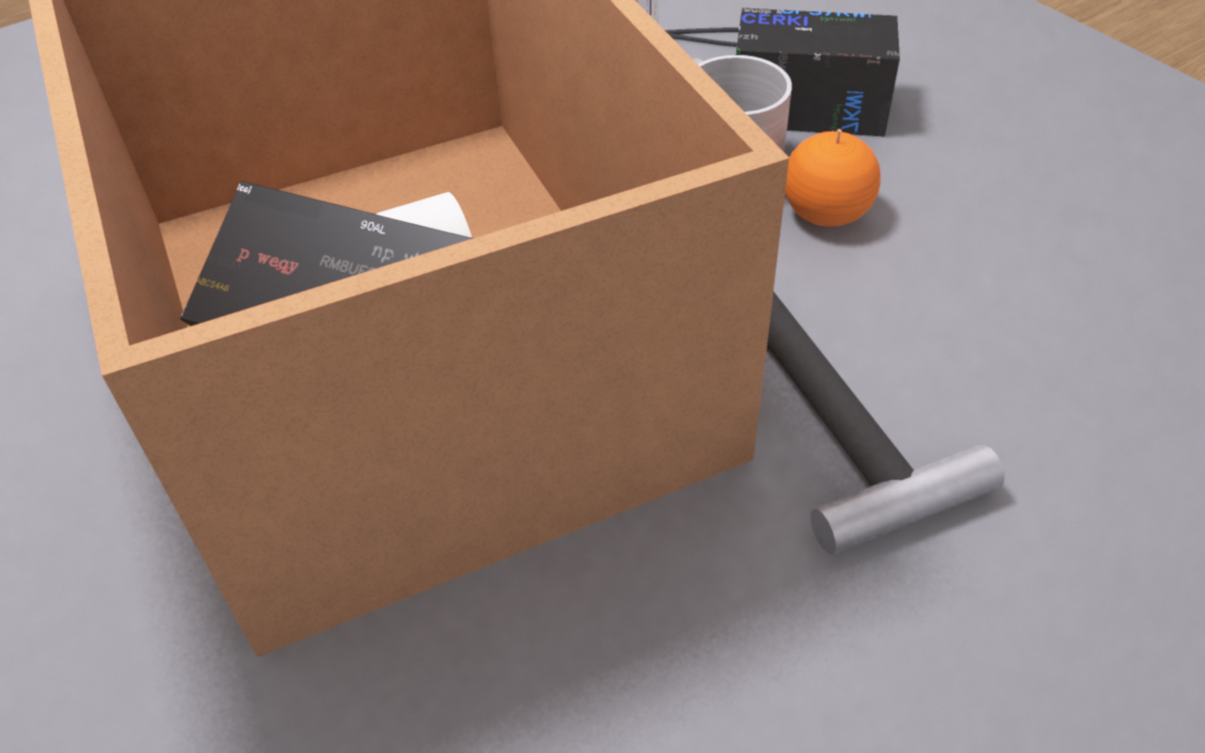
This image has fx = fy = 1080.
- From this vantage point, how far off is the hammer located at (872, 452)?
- 24.3 in
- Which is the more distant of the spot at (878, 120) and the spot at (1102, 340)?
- The spot at (878, 120)
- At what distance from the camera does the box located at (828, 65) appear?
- 32.4 in
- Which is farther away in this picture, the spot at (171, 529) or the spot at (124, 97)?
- The spot at (124, 97)
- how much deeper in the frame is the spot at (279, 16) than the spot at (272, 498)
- 9.9 in
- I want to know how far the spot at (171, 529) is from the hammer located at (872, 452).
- 16.0 in
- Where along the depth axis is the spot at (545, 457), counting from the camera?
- 22.0 in
